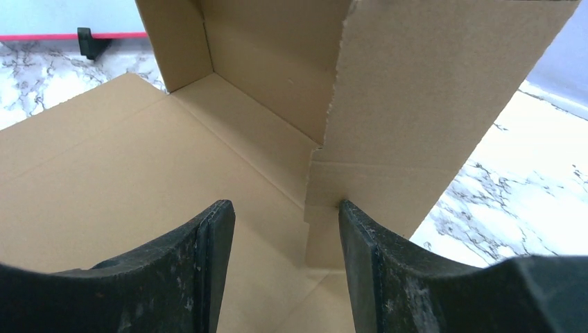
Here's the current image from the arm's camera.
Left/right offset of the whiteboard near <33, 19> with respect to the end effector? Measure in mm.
302 millimetres left
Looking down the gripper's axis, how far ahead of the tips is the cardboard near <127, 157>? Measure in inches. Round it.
4 inches
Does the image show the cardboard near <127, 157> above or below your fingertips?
above
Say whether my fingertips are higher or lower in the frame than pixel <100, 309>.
higher
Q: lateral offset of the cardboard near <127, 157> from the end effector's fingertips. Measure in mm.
151 millimetres left
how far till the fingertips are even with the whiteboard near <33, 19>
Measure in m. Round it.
0.28 metres
